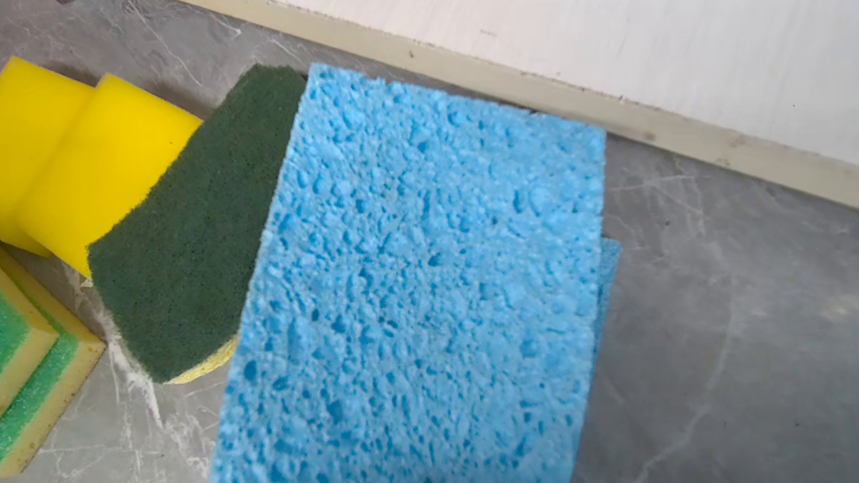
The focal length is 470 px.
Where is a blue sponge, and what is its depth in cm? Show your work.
Location: (418, 313)
Endpoints: (231, 367), (580, 432)
Apparent span = √((580 - 231)² + (432 - 367)²) = 355 px
Real span ≈ 7.1 cm
Depth = focal length · real span / apparent span = 470 · 7.1 / 355 = 9.4 cm
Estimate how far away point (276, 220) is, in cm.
10.4
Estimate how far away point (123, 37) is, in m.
0.286
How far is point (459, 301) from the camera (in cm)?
10.1
